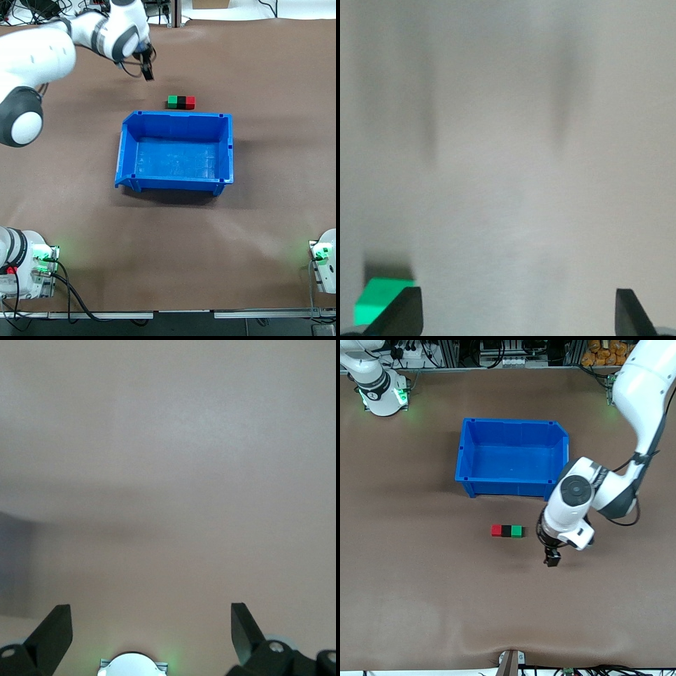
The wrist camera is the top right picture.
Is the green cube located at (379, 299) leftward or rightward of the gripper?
left
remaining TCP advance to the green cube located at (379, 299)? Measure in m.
~0.075 meters
